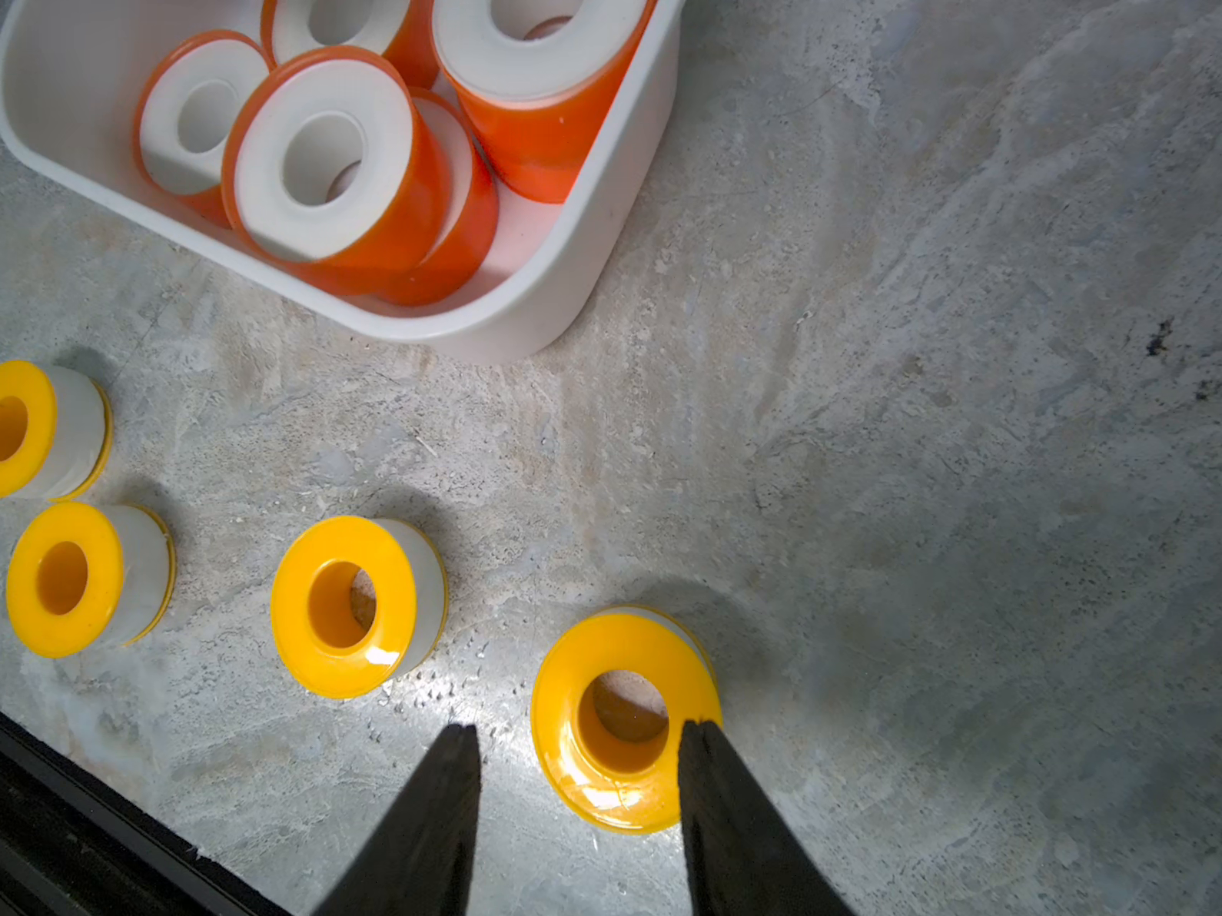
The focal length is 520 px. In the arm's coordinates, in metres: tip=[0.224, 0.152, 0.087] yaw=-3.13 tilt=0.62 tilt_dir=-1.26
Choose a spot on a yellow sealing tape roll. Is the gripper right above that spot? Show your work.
Yellow sealing tape roll: pixel (612, 776)
Going straight down, the gripper lands at: (613, 665)
Offset right in the picture ≈ 0.000 m
Offset up in the picture ≈ -0.029 m
Picture right, in the arm's axes = (cos(yaw), sin(yaw)) = (cos(-3.13), sin(-3.13)) = (-1.000, -0.012)
Picture up, in the arm's axes = (-sin(yaw), cos(yaw)) = (0.012, -1.000)
Move = offset right × picture right + offset up × picture up = 0.000 × (-1.000, -0.012) + (-0.029) × (0.012, -1.000) = (0.000, 0.029) m
New position = tip + move = (0.224, 0.152) + (0.000, 0.029) = (0.224, 0.181) m
Distance to move = √(0.000² + 0.029²) = 0.029 m
Lined up (within 0.02 m)? 0.029 ≥ 0.02, so no
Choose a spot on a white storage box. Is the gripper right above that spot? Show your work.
White storage box: pixel (78, 52)
Going straight down, the gripper lands at: (613, 665)
Offset right in the picture ≈ -0.217 m
Offset up in the picture ≈ 0.216 m
Picture right, in the arm's axes = (cos(yaw), sin(yaw)) = (cos(-3.13), sin(-3.13)) = (-1.000, -0.012)
Picture up, in the arm's axes = (-sin(yaw), cos(yaw)) = (0.012, -1.000)
Move = offset right × picture right + offset up × picture up = -0.217 × (-1.000, -0.012) + 0.216 × (0.012, -1.000) = (0.220, -0.213) m
New position = tip + move = (0.224, 0.152) + (0.220, -0.213) = (0.444, -0.061) m
Distance to move = √(0.220² + (-0.213)²) = 0.306 m
Lined up (within 0.02 m)? 0.306 ≥ 0.02, so no
